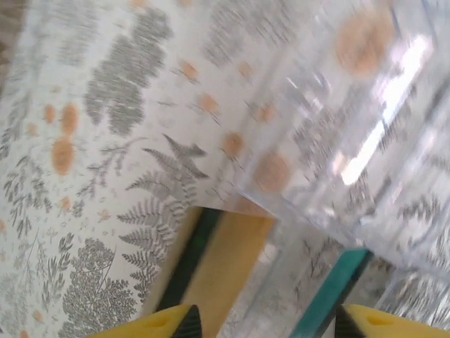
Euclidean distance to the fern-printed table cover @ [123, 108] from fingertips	11 in
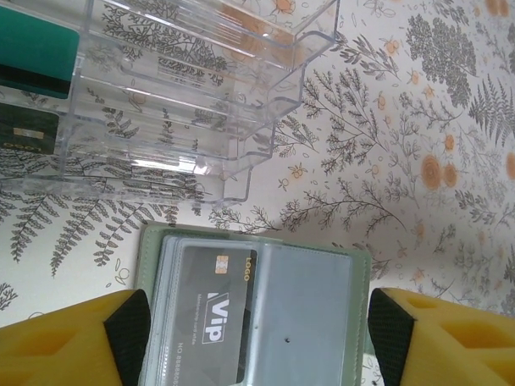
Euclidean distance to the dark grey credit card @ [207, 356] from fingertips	5 in
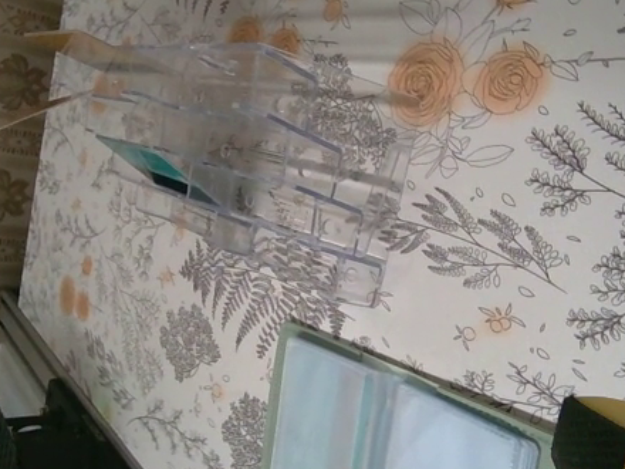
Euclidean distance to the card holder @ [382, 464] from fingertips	7 in
